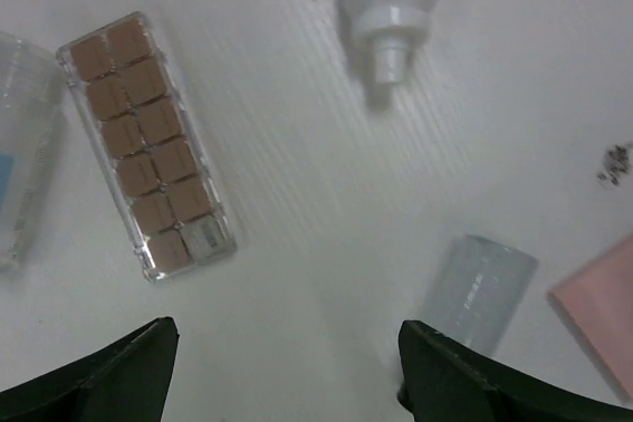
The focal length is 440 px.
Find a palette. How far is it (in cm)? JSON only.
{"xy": [124, 83], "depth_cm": 22.0}
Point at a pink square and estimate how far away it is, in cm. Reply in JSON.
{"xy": [603, 296], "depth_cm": 21.9}
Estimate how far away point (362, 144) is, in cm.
22.4
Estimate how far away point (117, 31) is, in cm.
21.7
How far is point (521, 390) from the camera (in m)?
0.08
